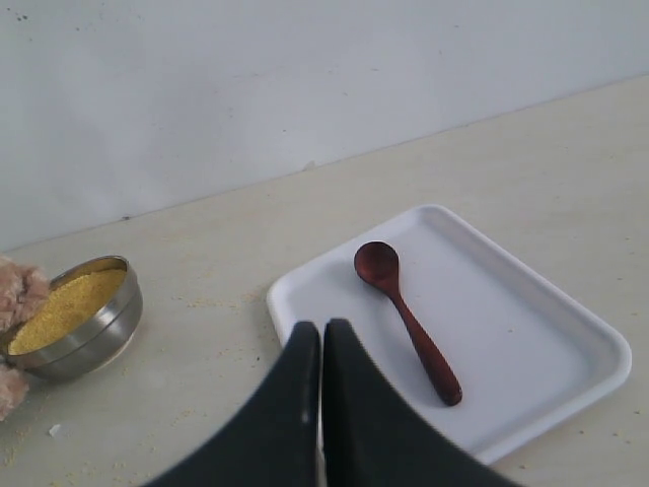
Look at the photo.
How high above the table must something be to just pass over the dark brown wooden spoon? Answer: 0.8 inches
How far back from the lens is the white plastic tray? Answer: 13.2 inches
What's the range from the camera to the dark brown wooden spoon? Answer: 17.7 inches
